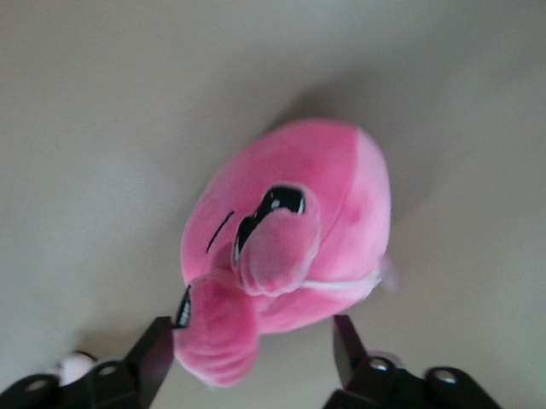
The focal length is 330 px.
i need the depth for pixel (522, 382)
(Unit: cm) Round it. Around 42 cm.
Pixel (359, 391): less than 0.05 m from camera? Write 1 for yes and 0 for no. 0
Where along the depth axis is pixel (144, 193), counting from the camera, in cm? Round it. Around 34 cm.
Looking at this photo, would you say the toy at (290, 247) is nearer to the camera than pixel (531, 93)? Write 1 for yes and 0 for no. 1
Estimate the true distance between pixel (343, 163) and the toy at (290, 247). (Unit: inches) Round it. Around 3 in.
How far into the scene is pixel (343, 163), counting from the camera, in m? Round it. Around 0.22 m.
